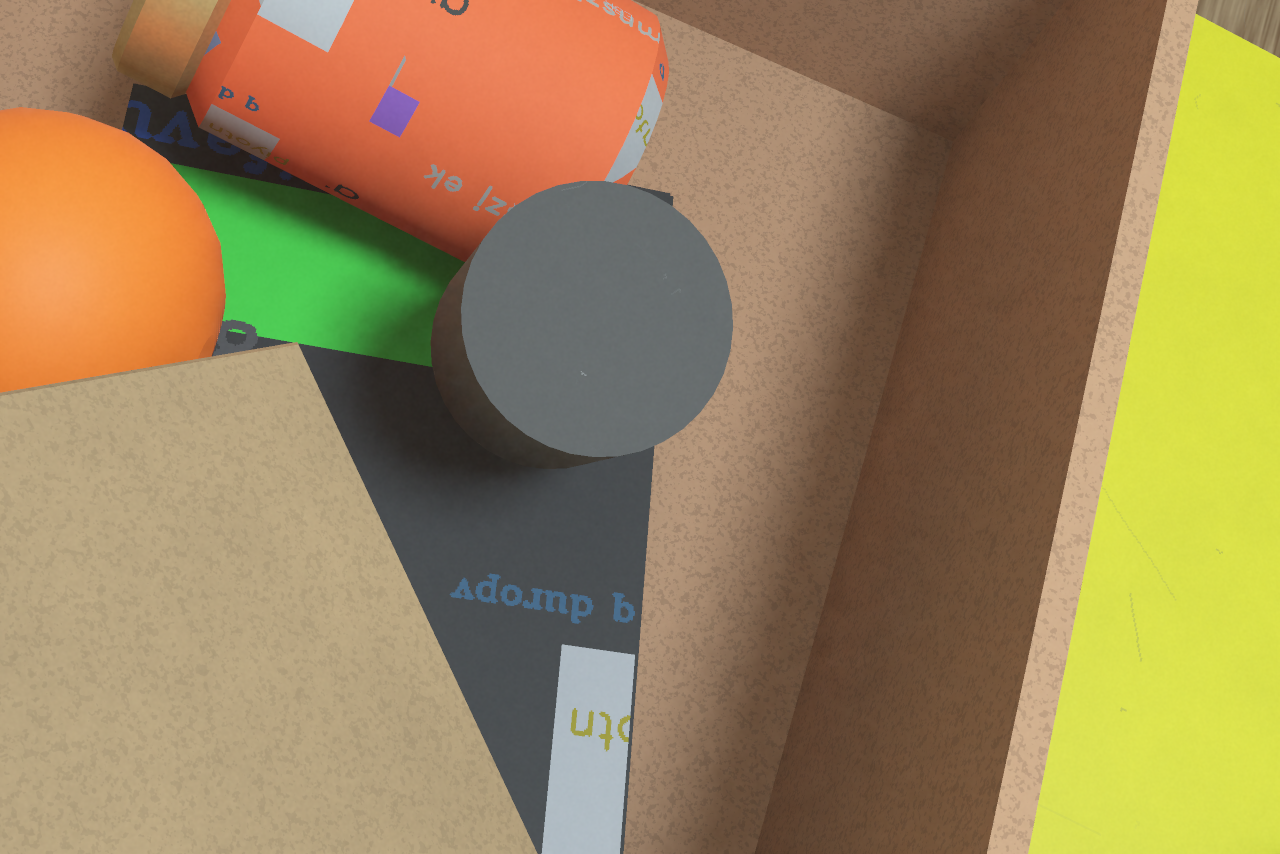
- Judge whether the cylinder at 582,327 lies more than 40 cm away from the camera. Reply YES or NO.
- NO
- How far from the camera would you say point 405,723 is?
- 24.5 cm
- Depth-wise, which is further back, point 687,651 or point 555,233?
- point 687,651
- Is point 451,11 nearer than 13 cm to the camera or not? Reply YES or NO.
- NO
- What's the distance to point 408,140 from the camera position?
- 29.9 cm
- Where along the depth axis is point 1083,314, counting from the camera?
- 27.1 cm
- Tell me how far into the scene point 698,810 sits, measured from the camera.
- 33.4 cm
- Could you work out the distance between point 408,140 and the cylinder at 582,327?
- 6.1 cm
